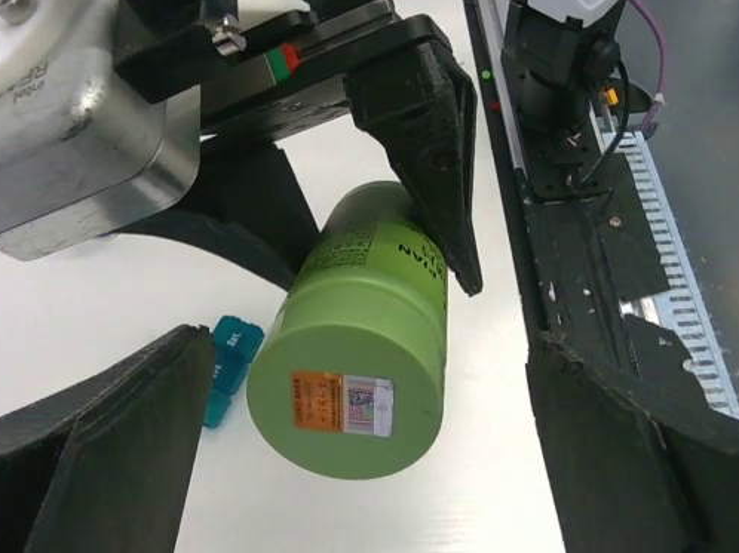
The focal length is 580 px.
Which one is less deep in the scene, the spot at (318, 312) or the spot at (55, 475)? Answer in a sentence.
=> Of the two, the spot at (318, 312) and the spot at (55, 475), the one nearest the camera is the spot at (55, 475).
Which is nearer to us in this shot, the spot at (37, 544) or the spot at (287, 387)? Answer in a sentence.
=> In this photo, of the spot at (37, 544) and the spot at (287, 387), the one closer to the camera is the spot at (37, 544).
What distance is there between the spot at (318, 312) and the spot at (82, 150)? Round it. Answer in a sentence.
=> The direct distance between the spot at (318, 312) and the spot at (82, 150) works out to 3 inches.
